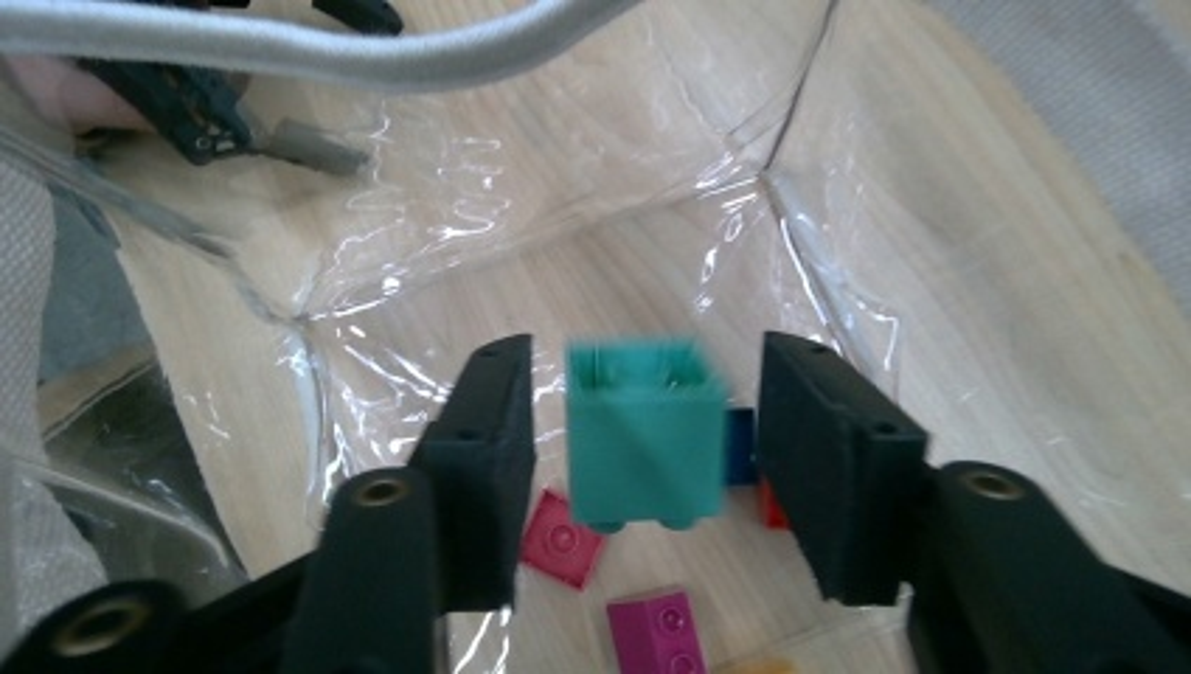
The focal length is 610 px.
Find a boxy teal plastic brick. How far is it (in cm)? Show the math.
Pixel: (647, 422)
Endpoints: (568, 436), (723, 436)
Size in the image = 723 - 568 = 155 px
Actual size ~ 2.3 cm
Distance from the camera = focal length * actual size / size in the image = 610 * 2.3 / 155 = 9.1 cm
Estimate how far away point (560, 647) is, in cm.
25.0
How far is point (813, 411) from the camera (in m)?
0.083
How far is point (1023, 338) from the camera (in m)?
0.270
